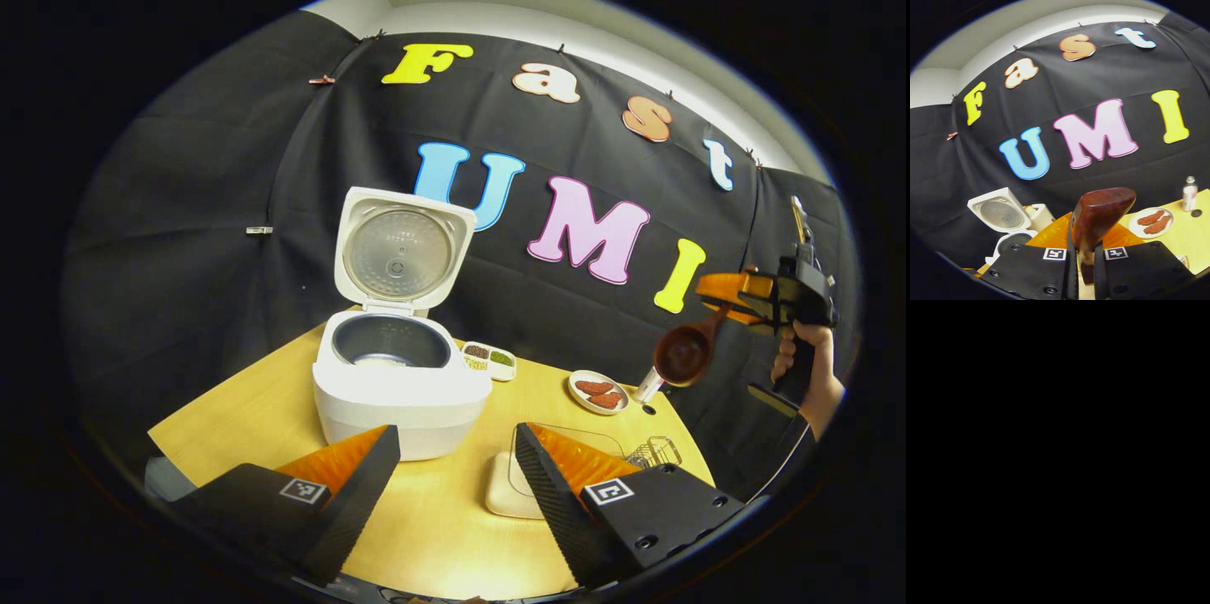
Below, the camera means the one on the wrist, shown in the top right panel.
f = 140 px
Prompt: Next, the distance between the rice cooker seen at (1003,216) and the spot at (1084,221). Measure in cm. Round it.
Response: 56 cm

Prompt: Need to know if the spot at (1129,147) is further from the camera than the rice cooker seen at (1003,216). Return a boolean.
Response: true

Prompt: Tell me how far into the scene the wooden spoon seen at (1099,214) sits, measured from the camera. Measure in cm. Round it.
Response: 6 cm

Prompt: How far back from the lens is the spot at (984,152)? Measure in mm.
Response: 794 mm

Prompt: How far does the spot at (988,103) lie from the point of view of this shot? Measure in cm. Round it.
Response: 72 cm

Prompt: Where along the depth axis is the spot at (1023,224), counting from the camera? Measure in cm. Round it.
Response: 47 cm

